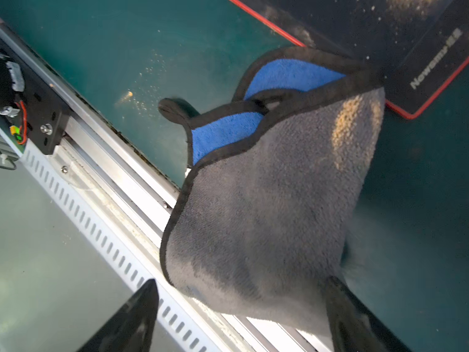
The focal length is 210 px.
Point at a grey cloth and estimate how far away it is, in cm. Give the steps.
Location: (283, 203)
Edges: (239, 315), (288, 115)
Size in pixels = sqrt((288 - 239)^2 + (315 - 115)^2) = 206 px
True size: about 12.5 cm
Depth = focal length * true size / size in pixels = 210 * 12.5 / 206 = 12.7 cm
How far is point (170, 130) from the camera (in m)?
0.212
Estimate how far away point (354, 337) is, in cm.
8.0
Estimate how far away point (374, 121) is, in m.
0.107
